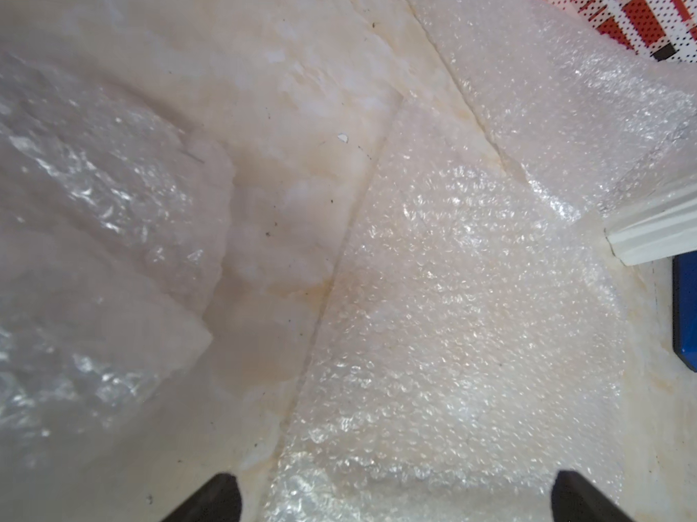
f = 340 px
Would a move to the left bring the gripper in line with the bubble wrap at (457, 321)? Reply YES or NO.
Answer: NO
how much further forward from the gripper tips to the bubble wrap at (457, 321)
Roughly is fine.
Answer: 6 inches
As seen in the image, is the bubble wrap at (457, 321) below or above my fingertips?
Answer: above
